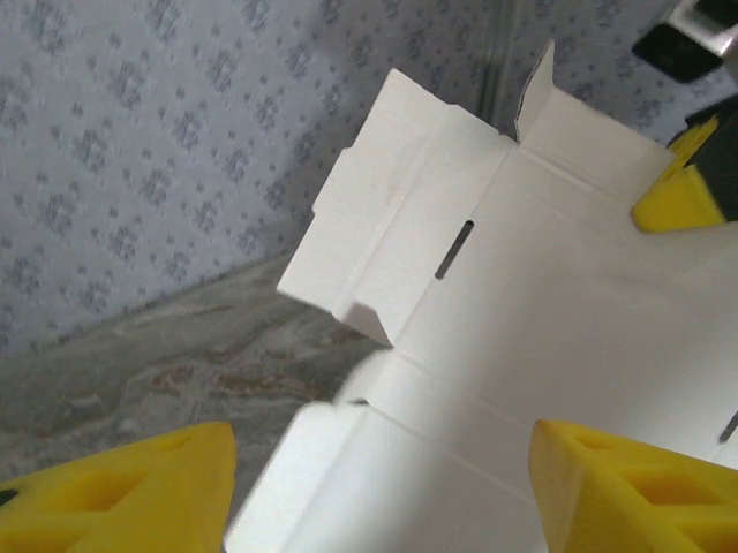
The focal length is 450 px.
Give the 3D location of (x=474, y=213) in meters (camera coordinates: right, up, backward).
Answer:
(0.057, 0.036, -0.259)

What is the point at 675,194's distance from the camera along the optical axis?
0.768ft

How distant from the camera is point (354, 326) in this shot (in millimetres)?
272

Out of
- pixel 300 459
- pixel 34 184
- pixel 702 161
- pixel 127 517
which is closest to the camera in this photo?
pixel 127 517

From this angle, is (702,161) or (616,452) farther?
(702,161)

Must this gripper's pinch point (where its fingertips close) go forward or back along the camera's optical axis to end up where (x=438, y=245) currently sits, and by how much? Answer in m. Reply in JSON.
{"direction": "forward", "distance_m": 0.171}

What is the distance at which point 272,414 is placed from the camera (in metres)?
0.517

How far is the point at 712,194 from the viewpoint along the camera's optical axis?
22.6cm

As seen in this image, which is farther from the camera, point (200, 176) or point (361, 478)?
point (200, 176)

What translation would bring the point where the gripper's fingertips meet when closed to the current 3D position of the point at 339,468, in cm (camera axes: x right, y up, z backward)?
(-2.3, -8.5, -19.1)

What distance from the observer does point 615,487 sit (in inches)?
2.49

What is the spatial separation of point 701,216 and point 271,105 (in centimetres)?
56.5

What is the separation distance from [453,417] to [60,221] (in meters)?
0.525

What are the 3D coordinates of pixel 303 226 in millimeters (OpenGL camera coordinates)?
(-124, 89, -794)

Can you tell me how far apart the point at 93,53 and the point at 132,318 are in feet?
1.106

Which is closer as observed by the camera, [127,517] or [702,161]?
[127,517]

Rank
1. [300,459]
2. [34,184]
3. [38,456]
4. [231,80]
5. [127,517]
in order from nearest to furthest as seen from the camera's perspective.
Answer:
[127,517] → [300,459] → [38,456] → [34,184] → [231,80]

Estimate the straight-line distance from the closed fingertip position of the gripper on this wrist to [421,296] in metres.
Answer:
0.182

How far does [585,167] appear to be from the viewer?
0.253 m

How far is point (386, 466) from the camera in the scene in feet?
0.930

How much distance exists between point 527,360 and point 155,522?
241 mm

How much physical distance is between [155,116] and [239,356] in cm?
31.7

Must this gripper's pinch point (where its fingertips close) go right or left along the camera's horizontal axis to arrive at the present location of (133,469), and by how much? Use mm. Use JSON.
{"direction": "left", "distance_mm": 39}

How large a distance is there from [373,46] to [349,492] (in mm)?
656

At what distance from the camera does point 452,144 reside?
0.816 ft

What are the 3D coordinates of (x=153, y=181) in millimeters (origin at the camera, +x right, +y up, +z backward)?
(-289, 126, -590)

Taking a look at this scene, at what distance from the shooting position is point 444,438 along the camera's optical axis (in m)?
0.281
